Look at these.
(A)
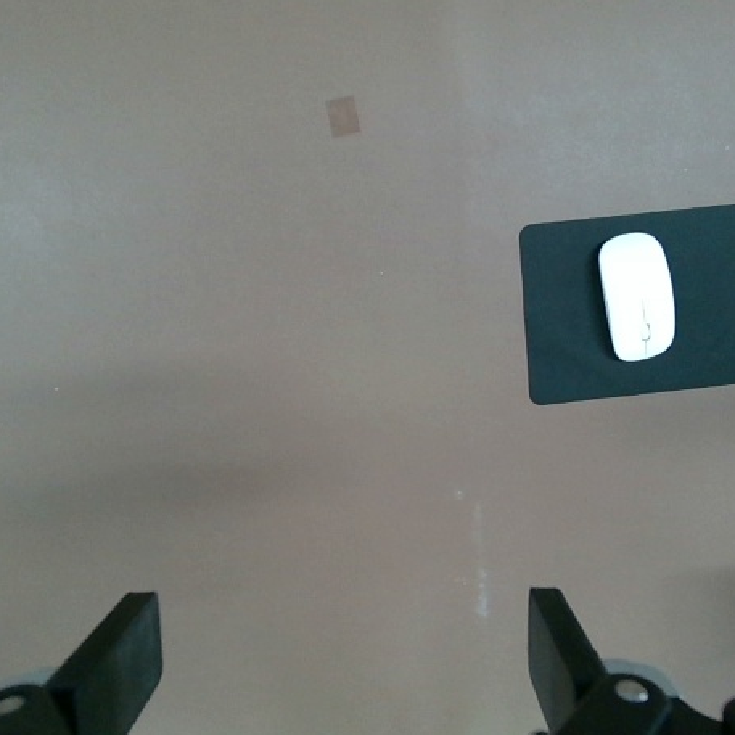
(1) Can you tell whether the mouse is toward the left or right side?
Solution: right
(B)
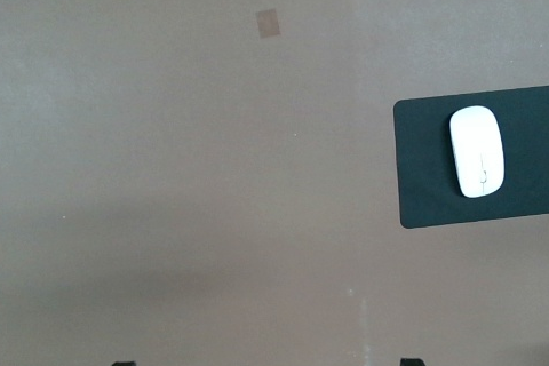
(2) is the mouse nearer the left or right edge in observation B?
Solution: right
